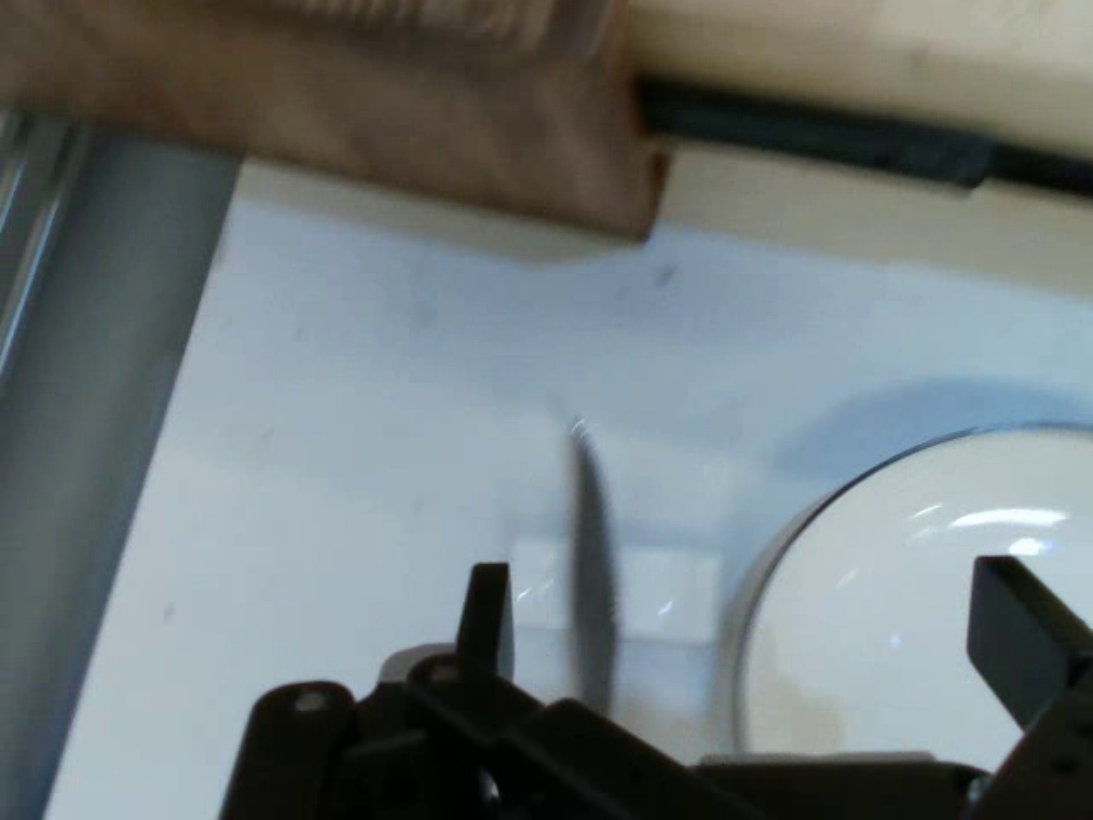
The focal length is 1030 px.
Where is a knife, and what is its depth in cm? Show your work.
Position in the image: (591, 581)
Opposite edges: (570, 569), (615, 568)
Size in pixels = sqrt((615 - 570)^2 + (569 - 568)^2) = 45 px
Real size: about 1.5 cm
Depth = focal length * real size / size in pixels = 1030 * 1.5 / 45 = 34.3 cm
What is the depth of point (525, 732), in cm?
10.9
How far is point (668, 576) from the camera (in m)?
0.35
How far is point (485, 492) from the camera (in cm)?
38.3
